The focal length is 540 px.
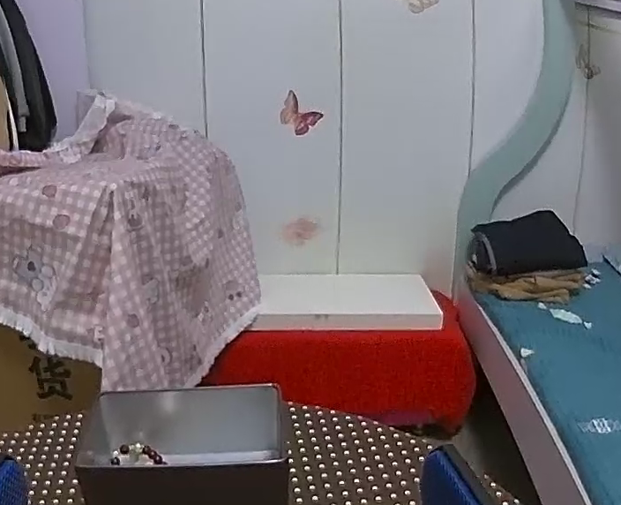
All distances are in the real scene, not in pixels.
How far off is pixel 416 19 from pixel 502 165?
504mm

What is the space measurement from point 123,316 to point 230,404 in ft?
1.760

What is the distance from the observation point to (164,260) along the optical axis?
1091mm

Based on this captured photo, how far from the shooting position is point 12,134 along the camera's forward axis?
1.255m

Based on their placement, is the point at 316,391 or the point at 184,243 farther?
the point at 316,391

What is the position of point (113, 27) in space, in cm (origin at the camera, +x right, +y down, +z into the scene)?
(-56.8, -70.1, 149.3)

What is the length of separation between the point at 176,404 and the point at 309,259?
1.339m

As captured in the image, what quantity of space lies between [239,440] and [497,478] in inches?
47.49

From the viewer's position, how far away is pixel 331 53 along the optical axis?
1546 millimetres

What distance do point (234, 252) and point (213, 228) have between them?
15.1 cm

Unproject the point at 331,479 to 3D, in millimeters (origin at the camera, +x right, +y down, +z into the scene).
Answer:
(20, 178, 408)

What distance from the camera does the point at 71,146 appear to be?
1.402m

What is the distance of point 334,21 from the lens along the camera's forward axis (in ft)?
4.979

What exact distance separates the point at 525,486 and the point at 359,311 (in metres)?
0.681

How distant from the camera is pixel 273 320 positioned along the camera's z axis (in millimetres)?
1455

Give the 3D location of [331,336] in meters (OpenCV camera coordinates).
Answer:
(0.056, 0.220, 1.433)

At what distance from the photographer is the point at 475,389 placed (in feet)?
5.370

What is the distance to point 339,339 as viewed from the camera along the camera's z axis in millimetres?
1427

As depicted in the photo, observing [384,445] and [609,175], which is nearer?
[384,445]

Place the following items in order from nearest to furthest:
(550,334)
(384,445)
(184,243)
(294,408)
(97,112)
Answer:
(384,445)
(294,408)
(184,243)
(550,334)
(97,112)

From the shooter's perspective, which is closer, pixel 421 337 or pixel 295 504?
pixel 295 504

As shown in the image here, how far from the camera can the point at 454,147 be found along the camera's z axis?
163.4 centimetres

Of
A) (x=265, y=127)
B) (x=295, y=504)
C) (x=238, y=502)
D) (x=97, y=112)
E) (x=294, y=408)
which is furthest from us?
(x=265, y=127)
